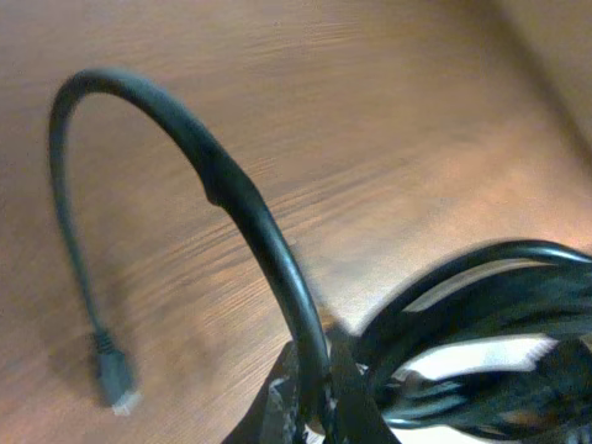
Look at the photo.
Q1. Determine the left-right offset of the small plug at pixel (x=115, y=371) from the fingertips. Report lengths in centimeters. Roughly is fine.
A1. left by 12 cm

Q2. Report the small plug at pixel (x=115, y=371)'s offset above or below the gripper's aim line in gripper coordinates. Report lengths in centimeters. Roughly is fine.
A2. down by 11 cm

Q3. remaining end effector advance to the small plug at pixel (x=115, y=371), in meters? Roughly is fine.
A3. 0.10 m

